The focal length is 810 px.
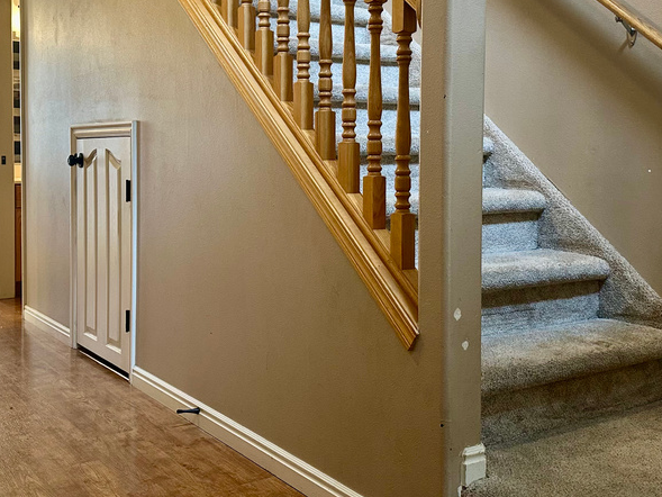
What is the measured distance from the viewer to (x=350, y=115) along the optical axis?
2256mm

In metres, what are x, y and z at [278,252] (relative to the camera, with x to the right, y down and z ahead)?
(-0.17, 0.01, 2.55)

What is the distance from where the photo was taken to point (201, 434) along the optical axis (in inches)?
116

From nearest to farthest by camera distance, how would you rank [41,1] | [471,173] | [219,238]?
[471,173] → [219,238] → [41,1]

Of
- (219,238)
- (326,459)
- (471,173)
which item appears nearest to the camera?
(471,173)

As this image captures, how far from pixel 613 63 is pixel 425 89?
1.17m

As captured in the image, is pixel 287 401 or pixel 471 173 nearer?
pixel 471 173

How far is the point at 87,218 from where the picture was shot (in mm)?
4051

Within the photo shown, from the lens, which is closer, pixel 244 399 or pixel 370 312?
pixel 370 312

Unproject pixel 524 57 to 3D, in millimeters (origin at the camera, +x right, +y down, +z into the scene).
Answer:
(752, -743, 3138)

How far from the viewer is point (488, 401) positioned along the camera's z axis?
2.23 metres

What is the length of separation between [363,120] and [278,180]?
608 mm

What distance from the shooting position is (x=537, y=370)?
2278 mm

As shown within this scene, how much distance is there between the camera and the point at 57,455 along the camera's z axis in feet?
8.91

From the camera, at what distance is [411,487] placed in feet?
6.78

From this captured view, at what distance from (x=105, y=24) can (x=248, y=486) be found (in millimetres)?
2315

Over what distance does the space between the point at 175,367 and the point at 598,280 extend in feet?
5.36

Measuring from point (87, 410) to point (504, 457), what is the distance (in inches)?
69.2

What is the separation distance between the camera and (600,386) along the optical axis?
2500mm

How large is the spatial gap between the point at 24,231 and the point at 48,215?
1.73 ft

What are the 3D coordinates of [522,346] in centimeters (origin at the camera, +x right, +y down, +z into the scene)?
(56, 29, 244)

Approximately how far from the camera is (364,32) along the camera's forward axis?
12.2 ft
